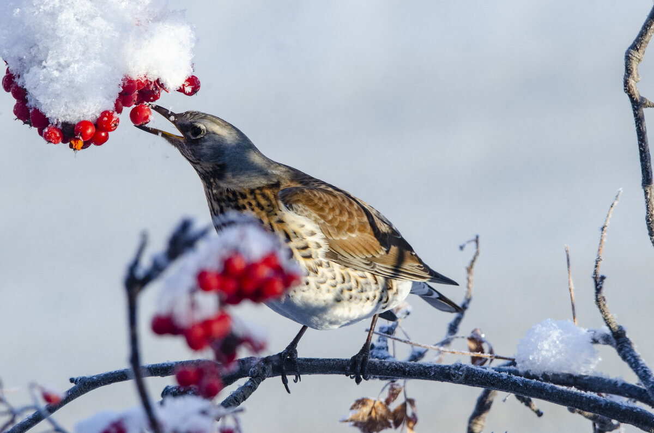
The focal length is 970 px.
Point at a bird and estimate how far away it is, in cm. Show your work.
Location: (312, 232)
Edge pixels: (152, 104), (458, 311)
Size in the image = √((458 - 152)² + (311 - 104)²) = 369 px
Real size ≈ 23.5 cm
Depth = focal length · real size / size in the image = 970 · 23.5 / 369 = 61.8 cm
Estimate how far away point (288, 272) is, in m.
0.338
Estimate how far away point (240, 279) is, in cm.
33.1
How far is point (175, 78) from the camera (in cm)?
44.7
